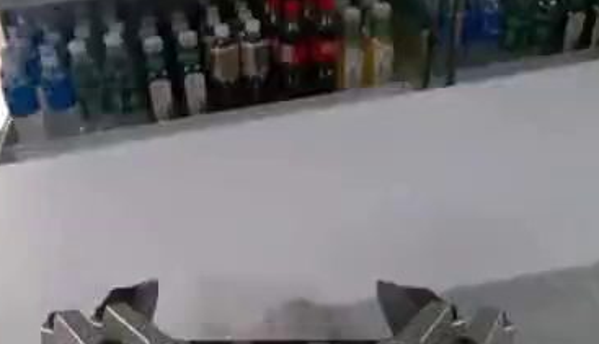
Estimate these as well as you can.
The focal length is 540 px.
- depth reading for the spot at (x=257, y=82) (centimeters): 118.3
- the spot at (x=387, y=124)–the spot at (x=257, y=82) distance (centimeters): 83.6
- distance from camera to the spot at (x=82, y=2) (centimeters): 118.7
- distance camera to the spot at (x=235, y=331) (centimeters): 23.9
